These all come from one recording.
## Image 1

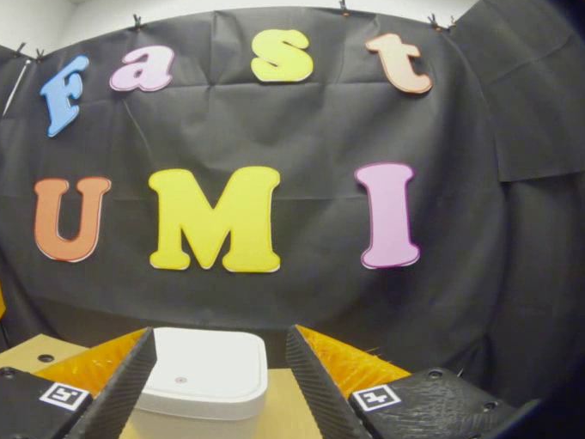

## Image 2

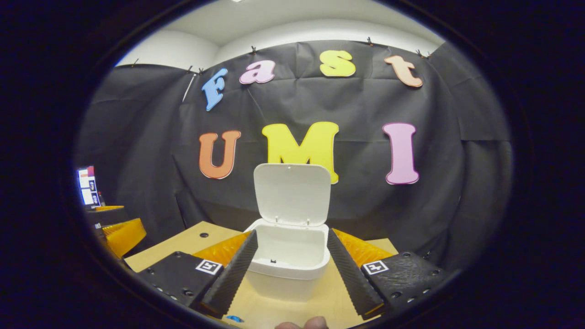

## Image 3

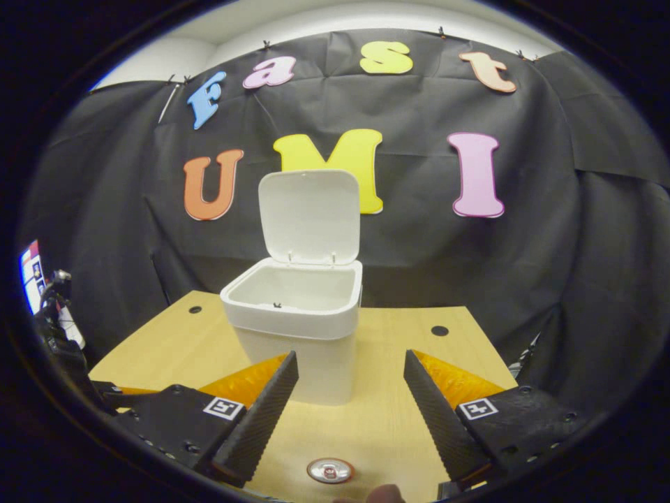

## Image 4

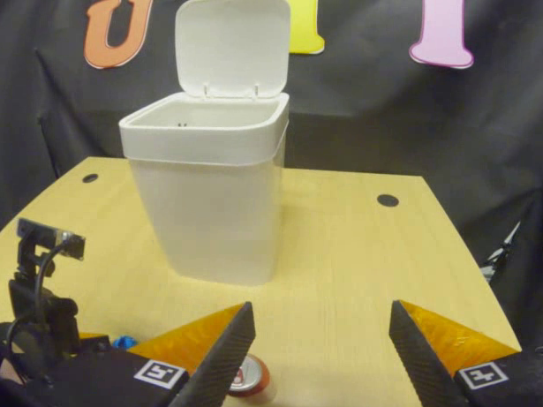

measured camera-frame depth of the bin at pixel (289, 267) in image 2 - 0.200 m
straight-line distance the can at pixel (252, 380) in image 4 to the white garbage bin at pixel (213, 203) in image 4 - 0.235 m
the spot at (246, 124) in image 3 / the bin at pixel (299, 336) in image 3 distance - 0.827 m
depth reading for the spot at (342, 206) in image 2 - 0.587 m
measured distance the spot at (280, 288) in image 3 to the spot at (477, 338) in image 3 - 0.565 m
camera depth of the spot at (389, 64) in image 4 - 0.545 m
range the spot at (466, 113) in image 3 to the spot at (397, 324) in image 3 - 0.792 m
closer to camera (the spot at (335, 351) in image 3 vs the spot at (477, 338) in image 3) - the spot at (335, 351) in image 3
